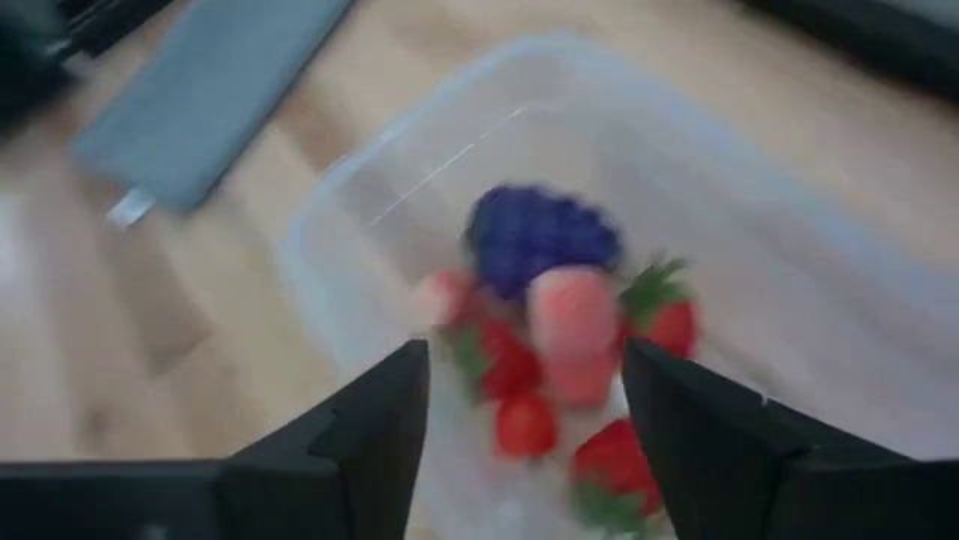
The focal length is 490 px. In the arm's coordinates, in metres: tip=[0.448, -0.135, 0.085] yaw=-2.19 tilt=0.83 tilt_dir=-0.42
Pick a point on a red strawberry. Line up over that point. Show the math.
Red strawberry: at (528, 426)
Where the gripper would land: (557, 416)
Gap right in the image: about -0.010 m
Gap up in the image: about -0.005 m
Image right, in the arm's axes = (cos(yaw), sin(yaw)) = (cos(-2.19), sin(-2.19)) = (-0.580, -0.814)
Image up, in the arm's axes = (-sin(yaw), cos(yaw)) = (0.814, -0.580)
Move = gap right * image right + gap up * image up = -0.010 * (-0.580, -0.814) + (-0.005) * (0.814, -0.580) = (0.002, 0.011) m
Target = tip + move = (0.448, -0.135) + (0.002, 0.011) = (0.450, -0.124) m
Distance to move = sqrt(0.002^2 + 0.011^2) = 0.011 m
Lined up before moving (within 0.02 m)? 0.011 < 0.02, so yes
